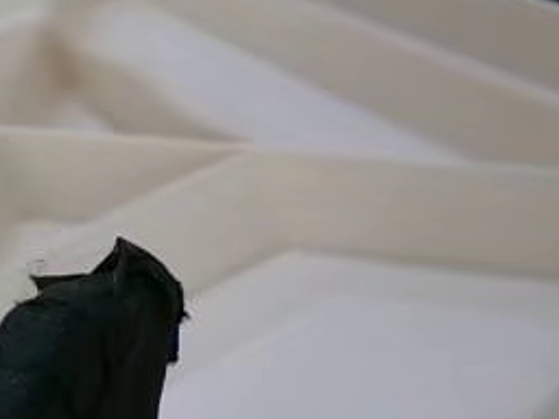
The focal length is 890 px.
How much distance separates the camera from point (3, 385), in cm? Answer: 7.4 cm
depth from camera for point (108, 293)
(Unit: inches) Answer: 3.6 in
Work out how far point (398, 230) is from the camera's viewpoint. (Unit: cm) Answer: 22.5 cm
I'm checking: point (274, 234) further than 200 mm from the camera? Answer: yes
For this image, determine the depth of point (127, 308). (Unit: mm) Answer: 93 mm
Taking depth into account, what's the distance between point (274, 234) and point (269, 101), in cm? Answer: 8.5 cm
